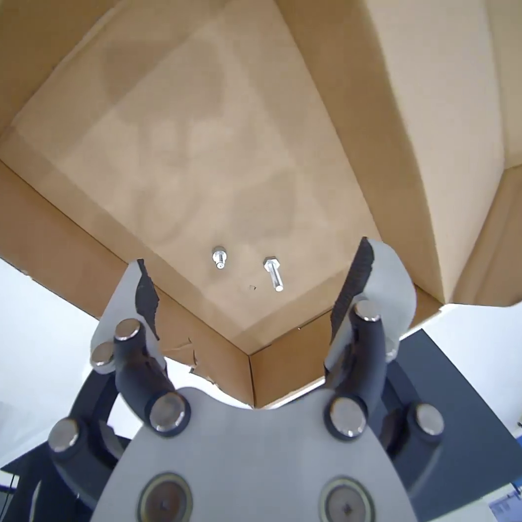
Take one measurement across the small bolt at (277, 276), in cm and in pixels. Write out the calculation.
Real size ≈ 3.3 cm
Endpoints: (268, 257), (283, 289)
Apparent size = sqrt((283 - 268)^2 + (289 - 257)^2) = 35 px
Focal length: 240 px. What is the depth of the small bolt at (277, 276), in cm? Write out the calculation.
Distance from the camera = focal length * real size / apparent size = 240 * 3.3 / 35 = 22.6 cm
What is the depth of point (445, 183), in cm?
15.4
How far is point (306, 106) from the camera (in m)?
0.166
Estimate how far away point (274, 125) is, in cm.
16.9
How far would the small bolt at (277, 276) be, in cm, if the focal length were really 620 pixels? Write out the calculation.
Distance from the camera = focal length * real size / apparent size = 620 * 3.3 / 35 = 58.5 cm
